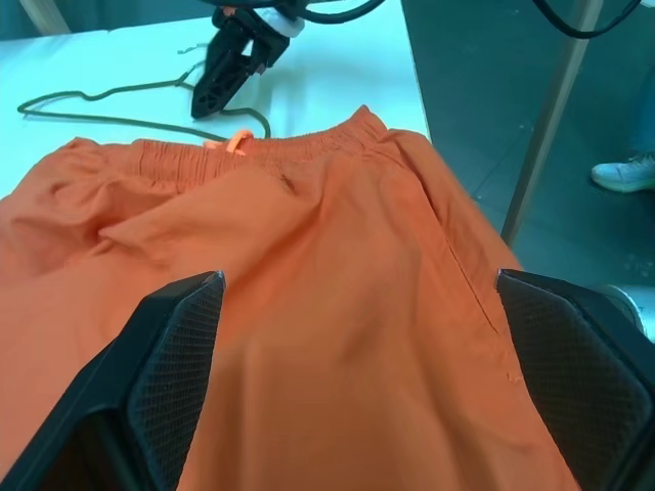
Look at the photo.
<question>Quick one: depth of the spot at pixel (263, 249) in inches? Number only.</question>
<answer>7.8</answer>
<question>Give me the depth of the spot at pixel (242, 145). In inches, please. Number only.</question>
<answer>11.1</answer>
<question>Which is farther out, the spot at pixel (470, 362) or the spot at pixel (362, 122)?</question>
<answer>spot at pixel (362, 122)</answer>
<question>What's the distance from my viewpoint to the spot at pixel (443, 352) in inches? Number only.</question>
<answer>6.7</answer>
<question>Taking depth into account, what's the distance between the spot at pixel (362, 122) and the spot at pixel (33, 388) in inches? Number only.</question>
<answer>9.4</answer>
